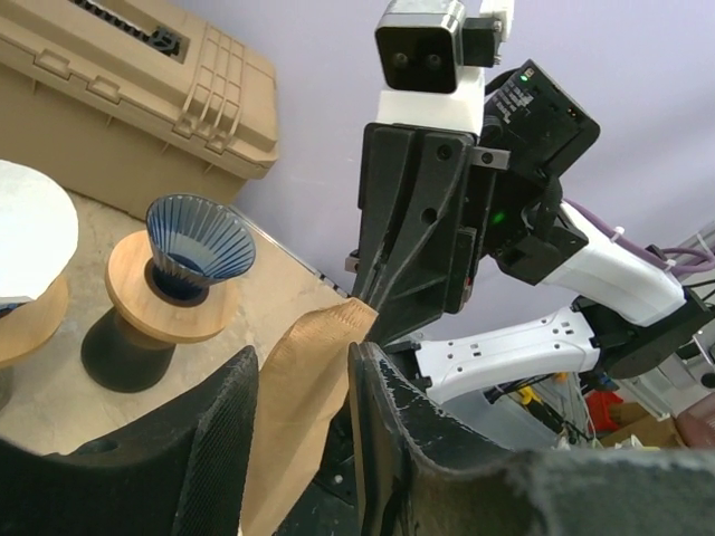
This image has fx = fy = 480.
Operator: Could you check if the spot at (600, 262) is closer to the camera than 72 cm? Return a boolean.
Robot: true
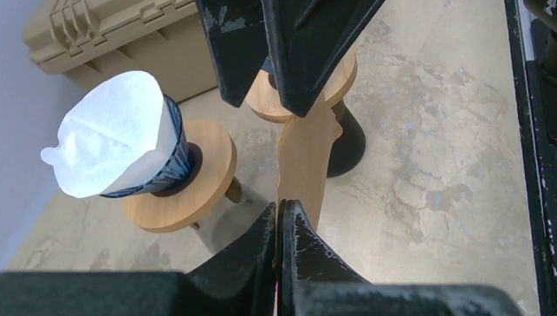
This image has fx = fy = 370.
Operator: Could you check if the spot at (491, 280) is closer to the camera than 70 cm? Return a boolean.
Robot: true
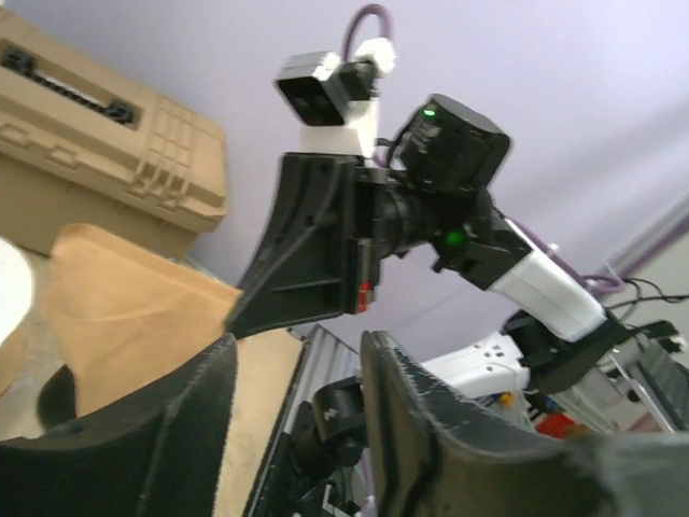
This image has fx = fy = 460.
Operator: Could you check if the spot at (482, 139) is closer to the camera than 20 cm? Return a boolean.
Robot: false
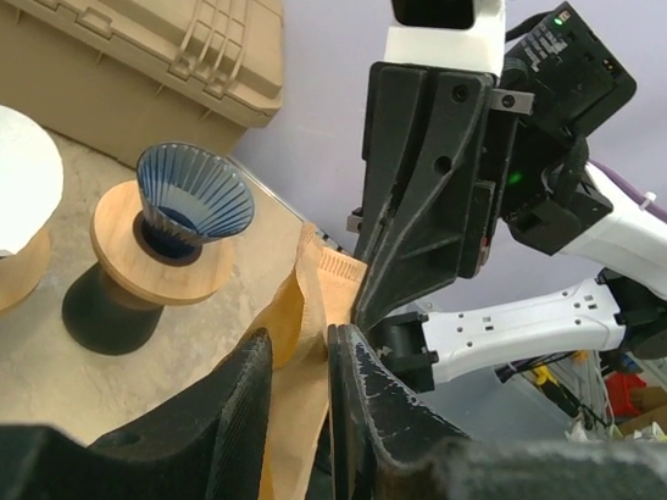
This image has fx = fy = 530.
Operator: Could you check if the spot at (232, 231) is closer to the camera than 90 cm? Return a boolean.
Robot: true
